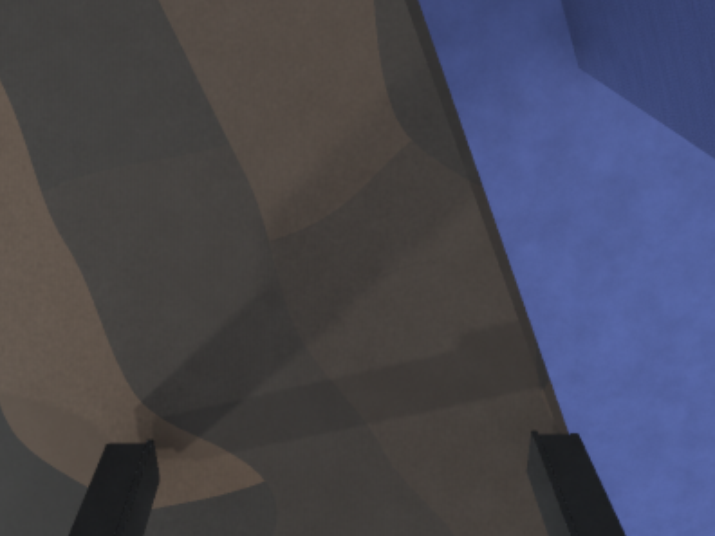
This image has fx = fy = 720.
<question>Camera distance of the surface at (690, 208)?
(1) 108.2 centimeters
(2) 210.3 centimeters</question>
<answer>(1) 108.2 centimeters</answer>
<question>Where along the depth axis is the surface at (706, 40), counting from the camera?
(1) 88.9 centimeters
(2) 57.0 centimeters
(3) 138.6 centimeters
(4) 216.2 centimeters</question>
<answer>(2) 57.0 centimeters</answer>
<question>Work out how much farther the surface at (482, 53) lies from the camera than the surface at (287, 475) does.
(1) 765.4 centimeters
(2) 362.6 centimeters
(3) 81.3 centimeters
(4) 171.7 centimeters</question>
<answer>(3) 81.3 centimeters</answer>
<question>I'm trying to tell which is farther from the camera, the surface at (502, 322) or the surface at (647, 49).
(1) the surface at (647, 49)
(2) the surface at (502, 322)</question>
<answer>(1) the surface at (647, 49)</answer>
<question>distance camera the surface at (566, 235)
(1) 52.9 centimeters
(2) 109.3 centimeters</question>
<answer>(2) 109.3 centimeters</answer>
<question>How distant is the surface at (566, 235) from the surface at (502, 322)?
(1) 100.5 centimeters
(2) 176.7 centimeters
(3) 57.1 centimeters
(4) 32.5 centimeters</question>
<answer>(1) 100.5 centimeters</answer>
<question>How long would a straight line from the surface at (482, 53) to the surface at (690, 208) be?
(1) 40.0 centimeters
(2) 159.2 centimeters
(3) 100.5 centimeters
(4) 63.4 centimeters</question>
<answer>(1) 40.0 centimeters</answer>
